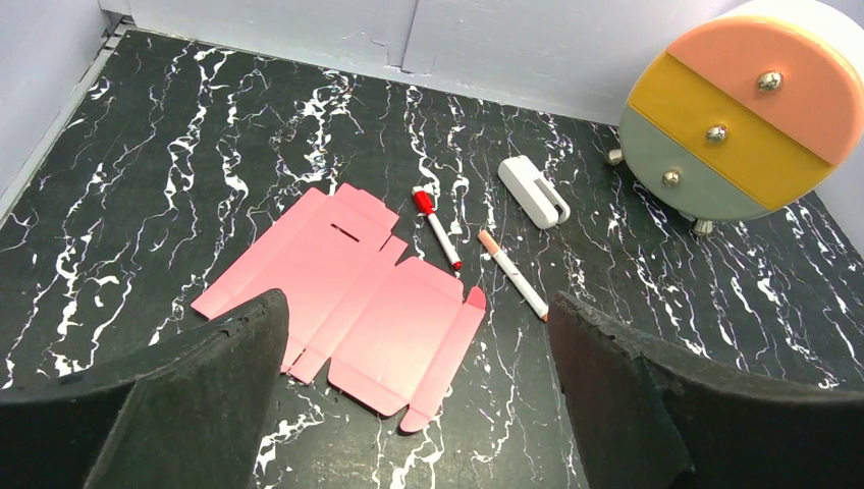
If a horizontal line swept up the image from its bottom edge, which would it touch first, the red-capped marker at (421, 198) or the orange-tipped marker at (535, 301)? the orange-tipped marker
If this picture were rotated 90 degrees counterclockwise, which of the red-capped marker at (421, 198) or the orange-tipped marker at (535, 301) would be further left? the red-capped marker
